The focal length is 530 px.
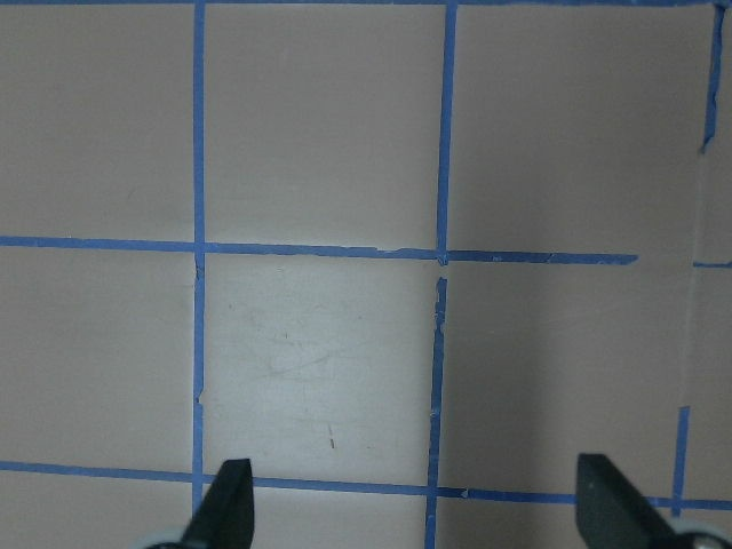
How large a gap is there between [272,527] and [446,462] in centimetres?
19.2

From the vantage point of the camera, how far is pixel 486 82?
1.647 feet

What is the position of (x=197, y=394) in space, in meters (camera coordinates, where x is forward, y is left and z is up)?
(0.541, 0.175, -0.120)

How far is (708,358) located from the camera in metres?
0.512

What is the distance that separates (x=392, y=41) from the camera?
50.3 centimetres

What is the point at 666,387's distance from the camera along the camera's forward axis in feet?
1.694

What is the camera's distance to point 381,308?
52.4 cm

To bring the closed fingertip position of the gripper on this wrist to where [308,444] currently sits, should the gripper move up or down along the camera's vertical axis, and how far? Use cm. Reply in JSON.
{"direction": "down", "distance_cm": 11.3}

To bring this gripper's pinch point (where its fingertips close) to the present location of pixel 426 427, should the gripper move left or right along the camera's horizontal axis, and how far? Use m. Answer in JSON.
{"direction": "right", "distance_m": 0.045}

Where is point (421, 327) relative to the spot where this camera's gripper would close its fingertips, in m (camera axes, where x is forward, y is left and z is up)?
(0.364, -0.039, 0.007)

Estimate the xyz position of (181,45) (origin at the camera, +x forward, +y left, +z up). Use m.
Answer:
(0.513, 0.182, 0.225)

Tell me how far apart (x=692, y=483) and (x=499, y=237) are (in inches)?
12.25

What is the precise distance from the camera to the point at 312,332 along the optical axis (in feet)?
1.738

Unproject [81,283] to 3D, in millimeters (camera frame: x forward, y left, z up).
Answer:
(538, 291, -6)

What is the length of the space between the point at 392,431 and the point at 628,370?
23.9cm

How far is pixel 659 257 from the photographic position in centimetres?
50.7

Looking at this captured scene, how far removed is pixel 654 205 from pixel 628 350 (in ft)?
0.464

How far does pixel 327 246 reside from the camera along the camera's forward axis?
522 millimetres

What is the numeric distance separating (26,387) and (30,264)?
0.420 ft

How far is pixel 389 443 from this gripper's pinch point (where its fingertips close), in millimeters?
390

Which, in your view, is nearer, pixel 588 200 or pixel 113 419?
pixel 588 200

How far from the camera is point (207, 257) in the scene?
1.736 ft

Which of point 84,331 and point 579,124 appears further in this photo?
point 84,331

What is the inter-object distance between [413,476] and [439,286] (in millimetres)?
194
